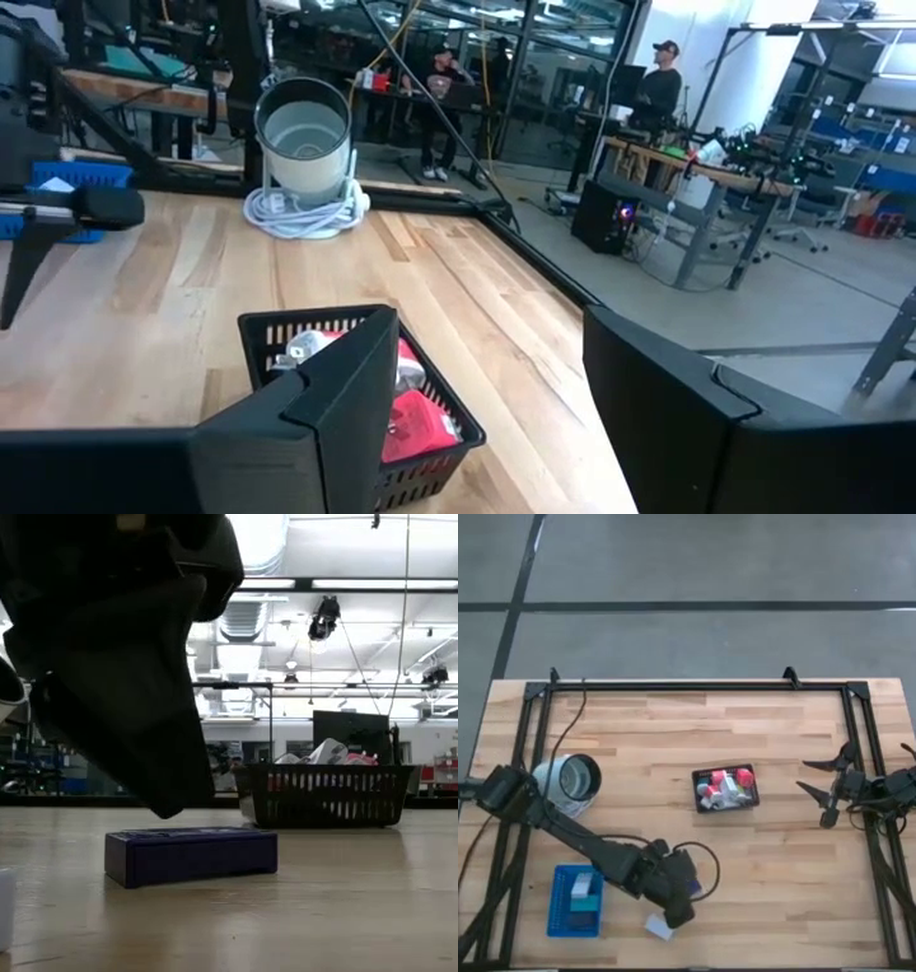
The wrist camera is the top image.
Q: gripper has to go right for the basket near (417,482)? Answer yes or no.
A: No
Q: From this vantage point, how far off is the basket near (417,482) (cm)? No need to be exact. Reply in plain English.
A: Around 26 cm.
Q: Based on the wrist camera, what up or down move of the end effector aligns it with the basket near (417,482) (cm)? No need to be exact. Reply in plain English.
A: It's 15 cm down.
